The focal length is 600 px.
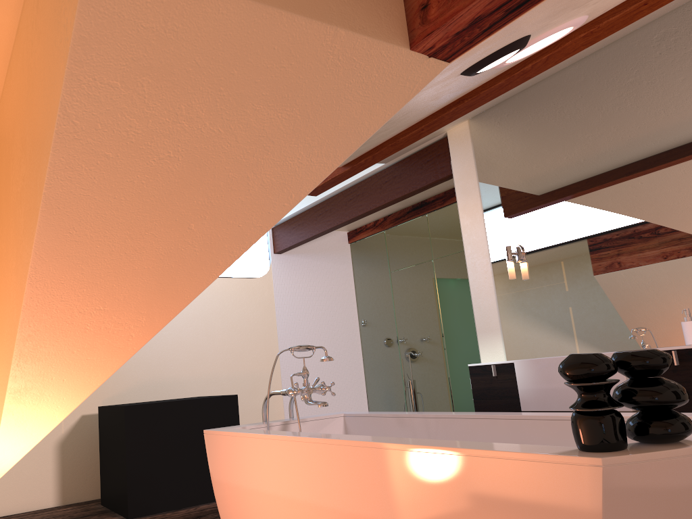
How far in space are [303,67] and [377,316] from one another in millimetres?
5452

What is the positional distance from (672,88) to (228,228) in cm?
257

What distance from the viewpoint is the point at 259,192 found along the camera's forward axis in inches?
59.3

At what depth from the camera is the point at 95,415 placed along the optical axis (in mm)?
5173

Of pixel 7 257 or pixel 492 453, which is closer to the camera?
pixel 492 453

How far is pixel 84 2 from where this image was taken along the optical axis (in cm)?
102

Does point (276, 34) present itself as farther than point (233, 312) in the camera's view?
No

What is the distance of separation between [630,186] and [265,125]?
2486 millimetres

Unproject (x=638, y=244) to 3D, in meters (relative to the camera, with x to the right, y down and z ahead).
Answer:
(1.52, -0.20, 3.12)

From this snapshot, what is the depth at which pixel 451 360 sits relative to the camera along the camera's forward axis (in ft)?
18.7

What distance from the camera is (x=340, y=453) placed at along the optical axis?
1.93 meters

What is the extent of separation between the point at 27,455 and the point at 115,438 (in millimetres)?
985

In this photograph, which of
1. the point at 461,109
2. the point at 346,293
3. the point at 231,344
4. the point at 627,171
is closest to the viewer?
the point at 461,109

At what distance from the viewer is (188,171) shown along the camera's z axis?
137 centimetres

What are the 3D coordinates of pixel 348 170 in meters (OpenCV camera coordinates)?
(0.01, -0.67, 3.54)

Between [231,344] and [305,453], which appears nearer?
[305,453]

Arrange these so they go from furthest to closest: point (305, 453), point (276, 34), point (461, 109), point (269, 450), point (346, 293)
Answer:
point (346, 293) → point (461, 109) → point (269, 450) → point (305, 453) → point (276, 34)

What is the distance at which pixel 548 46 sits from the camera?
2.41 m

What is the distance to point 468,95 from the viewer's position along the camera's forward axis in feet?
9.03

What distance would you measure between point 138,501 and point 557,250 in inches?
129

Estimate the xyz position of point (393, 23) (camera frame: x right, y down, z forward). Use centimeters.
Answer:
(11, -58, 133)

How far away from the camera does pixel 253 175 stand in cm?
145

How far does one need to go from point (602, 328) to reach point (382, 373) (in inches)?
139
